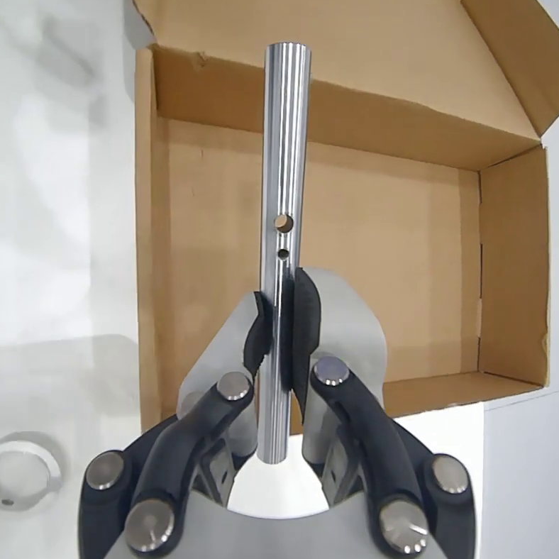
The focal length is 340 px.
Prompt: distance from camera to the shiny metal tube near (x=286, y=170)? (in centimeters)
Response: Close to 10.4 cm.

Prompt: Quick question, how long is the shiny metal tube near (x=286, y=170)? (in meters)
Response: About 0.147 m.

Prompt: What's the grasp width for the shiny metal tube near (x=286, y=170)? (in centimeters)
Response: About 1.2 cm, judging by the image.

